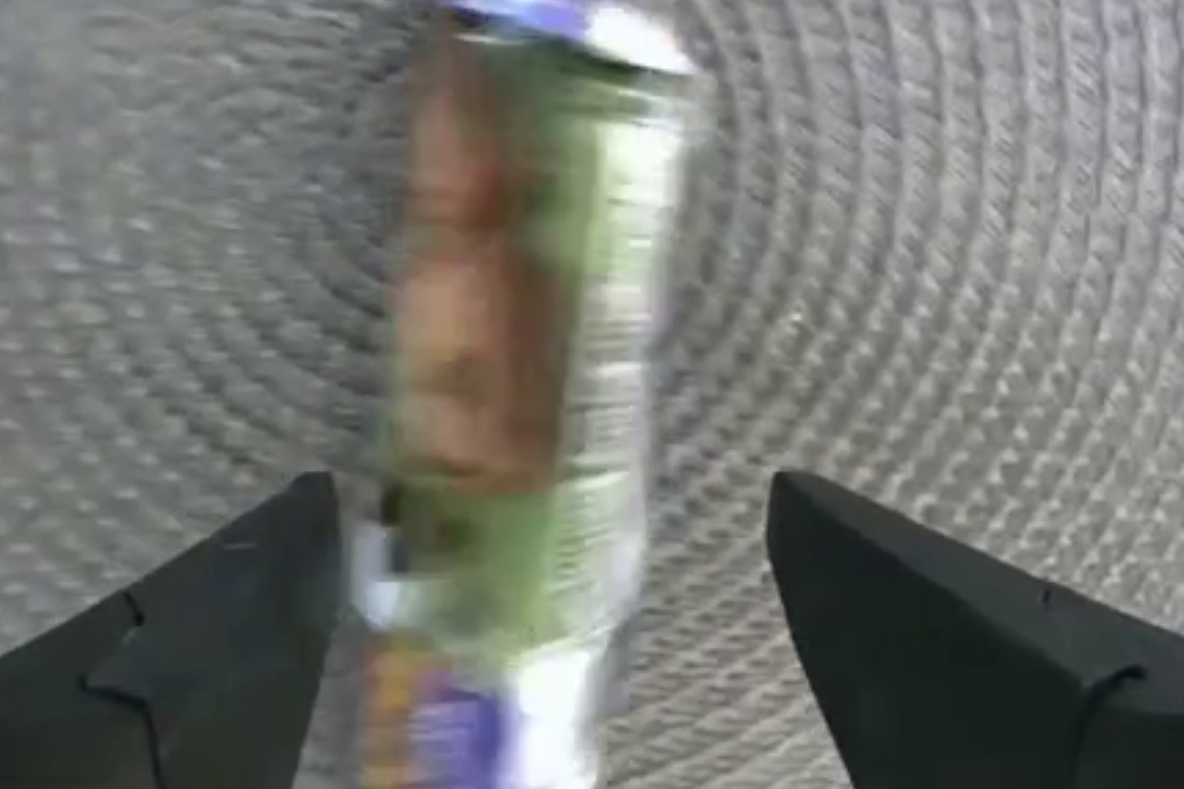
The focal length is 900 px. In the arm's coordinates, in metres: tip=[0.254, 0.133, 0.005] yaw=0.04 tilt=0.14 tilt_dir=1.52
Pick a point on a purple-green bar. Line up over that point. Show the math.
Purple-green bar: pixel (525, 373)
Where the gripper would land: (579, 524)
Error right in the picture ≈ -0.006 m
Error up in the picture ≈ 0.018 m
Picture right, in the arm's axes = (cos(yaw), sin(yaw)) = (cos(0.04), sin(0.04)) = (0.999, 0.040)
Picture up, in the arm's axes = (-sin(yaw), cos(yaw)) = (-0.040, 0.999)
Move = error right × picture right + error up × picture up = -0.006 × (0.999, 0.040) + 0.018 × (-0.040, 0.999) = (-0.007, 0.018) m
New position = tip + move = (0.254, 0.133) + (-0.007, 0.018) = (0.247, 0.151) m
Distance to move = √((-0.007)² + 0.018²) = 0.019 m
Lined up already (within 0.02 m)? 0.019 < 0.02, so yes
